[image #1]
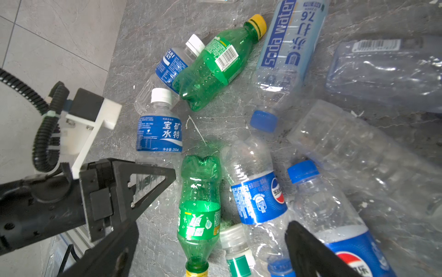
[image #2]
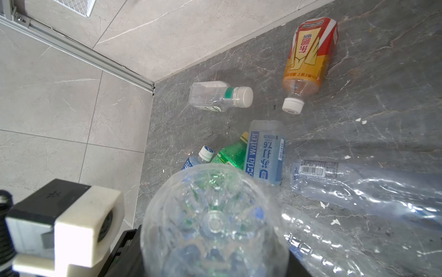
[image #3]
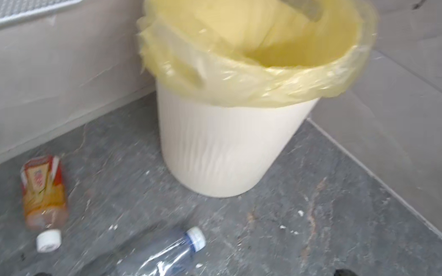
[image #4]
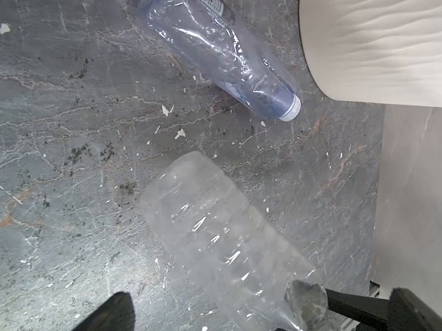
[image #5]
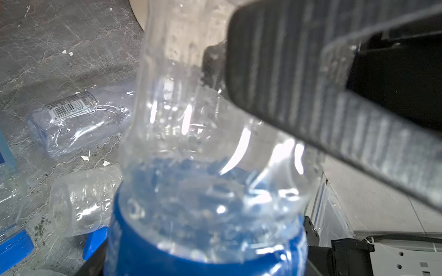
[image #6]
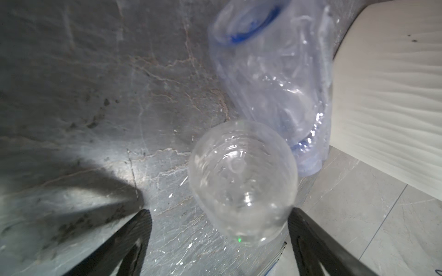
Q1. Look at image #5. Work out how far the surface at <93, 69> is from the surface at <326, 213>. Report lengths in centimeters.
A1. 69.6 cm

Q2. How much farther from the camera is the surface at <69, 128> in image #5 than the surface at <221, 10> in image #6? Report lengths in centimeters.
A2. 10.7 cm

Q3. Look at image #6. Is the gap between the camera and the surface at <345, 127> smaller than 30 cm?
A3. yes

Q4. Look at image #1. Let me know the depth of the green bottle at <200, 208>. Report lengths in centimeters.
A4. 20.1 cm

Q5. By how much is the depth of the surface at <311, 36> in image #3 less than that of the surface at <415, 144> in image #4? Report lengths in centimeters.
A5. 11.5 cm

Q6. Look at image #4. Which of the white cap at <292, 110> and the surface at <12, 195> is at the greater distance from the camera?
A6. the white cap at <292, 110>

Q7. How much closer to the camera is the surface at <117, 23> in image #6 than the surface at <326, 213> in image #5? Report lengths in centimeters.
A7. 62.3 cm

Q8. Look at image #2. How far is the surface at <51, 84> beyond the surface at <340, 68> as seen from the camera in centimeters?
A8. 19.3 cm

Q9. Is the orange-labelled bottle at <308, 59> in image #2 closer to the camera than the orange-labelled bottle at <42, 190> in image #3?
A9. yes

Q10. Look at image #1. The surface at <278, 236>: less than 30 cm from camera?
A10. yes

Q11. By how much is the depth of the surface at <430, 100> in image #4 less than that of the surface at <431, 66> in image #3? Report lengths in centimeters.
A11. 22.0 cm

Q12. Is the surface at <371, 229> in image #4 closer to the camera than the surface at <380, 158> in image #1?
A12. no

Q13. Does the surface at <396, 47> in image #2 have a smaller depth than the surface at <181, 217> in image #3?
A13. yes

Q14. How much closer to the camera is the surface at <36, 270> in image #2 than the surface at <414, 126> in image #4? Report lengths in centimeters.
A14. 48.5 cm

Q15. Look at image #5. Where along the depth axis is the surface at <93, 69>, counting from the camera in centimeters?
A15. 26.6 cm

